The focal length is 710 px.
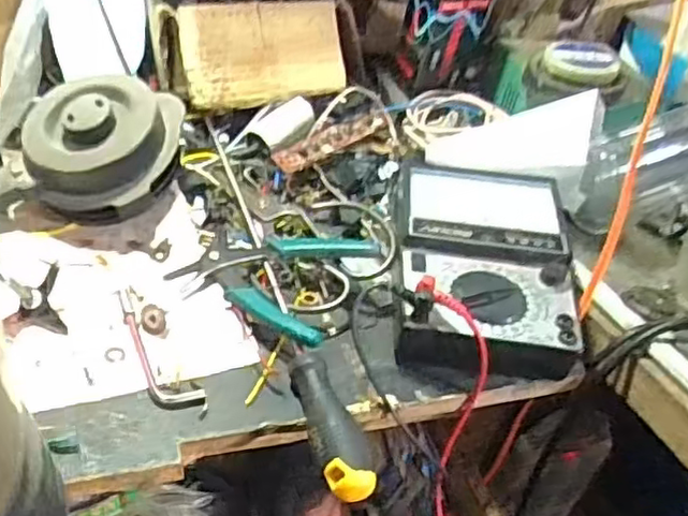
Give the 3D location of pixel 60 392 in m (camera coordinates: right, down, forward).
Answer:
(-0.172, 0.081, 0.396)

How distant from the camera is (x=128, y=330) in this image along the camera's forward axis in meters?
0.443

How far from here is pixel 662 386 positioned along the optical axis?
48.8cm

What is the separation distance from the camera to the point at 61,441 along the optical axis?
36.8cm

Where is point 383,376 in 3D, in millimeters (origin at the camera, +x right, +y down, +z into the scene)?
(21, 77, 454)

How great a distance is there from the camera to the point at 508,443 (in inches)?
21.98

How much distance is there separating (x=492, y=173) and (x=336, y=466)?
29.6 cm

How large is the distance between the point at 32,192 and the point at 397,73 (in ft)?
1.214

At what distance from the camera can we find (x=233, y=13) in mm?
619

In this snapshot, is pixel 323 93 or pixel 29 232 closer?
pixel 29 232

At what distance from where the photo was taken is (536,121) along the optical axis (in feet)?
1.958

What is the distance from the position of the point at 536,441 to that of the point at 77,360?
344 millimetres

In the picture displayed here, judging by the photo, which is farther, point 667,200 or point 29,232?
point 667,200

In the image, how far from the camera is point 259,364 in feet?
1.451

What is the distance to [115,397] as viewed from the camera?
40.3 centimetres

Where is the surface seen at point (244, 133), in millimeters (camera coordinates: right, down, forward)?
(-91, -102, 610)

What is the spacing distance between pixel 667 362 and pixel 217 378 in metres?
0.288

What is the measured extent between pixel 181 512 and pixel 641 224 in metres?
0.428

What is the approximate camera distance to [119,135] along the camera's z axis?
19.95 inches

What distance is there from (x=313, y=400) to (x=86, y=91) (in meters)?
0.296
